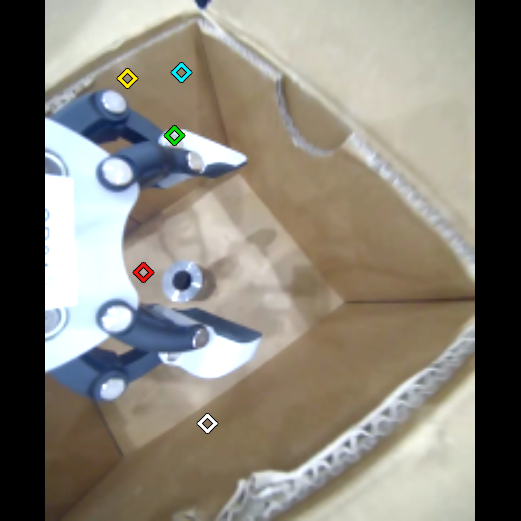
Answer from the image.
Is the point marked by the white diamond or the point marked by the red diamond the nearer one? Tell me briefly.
The closer one is the point marked by the white diamond.

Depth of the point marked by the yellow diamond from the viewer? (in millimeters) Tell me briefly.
It's roughly 124 mm from the lens.

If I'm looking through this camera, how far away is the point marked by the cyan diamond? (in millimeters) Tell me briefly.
It's 139 mm away.

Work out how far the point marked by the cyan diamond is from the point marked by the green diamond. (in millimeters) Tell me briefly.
About 105 mm apart.

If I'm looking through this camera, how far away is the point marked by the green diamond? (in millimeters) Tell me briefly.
82 mm from the camera.

